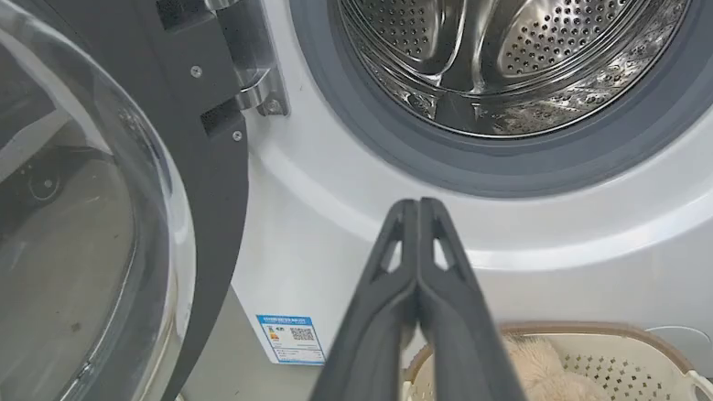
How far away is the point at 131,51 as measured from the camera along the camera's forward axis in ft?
0.885

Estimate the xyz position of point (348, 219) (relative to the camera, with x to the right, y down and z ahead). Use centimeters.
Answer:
(-0.9, 1.9, 45.2)

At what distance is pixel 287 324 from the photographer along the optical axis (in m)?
0.579

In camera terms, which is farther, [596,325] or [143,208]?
[596,325]

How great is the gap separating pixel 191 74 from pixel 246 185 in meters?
0.098

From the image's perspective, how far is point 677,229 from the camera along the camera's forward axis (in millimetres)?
369

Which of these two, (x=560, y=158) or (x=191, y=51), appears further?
(x=560, y=158)

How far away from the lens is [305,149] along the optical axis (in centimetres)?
42.1

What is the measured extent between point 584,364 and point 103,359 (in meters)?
0.471

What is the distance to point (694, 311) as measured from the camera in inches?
16.86

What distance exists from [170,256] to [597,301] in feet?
1.334

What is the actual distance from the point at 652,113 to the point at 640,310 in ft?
0.749

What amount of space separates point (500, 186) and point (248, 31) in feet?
0.814

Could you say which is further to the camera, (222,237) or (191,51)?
(222,237)

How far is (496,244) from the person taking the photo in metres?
0.445

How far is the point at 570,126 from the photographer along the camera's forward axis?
1.366 feet

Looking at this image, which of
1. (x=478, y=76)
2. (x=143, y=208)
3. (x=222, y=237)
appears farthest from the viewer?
(x=478, y=76)

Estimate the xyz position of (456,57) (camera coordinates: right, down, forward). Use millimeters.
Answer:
(98, -144, 434)

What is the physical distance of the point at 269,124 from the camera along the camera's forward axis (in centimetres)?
40.9

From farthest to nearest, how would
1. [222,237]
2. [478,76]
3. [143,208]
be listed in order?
[478,76]
[222,237]
[143,208]

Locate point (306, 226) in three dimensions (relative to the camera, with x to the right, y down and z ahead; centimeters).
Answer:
(-5.0, 2.6, 45.7)

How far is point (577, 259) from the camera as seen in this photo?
0.418 metres

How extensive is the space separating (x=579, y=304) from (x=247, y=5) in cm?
42.6
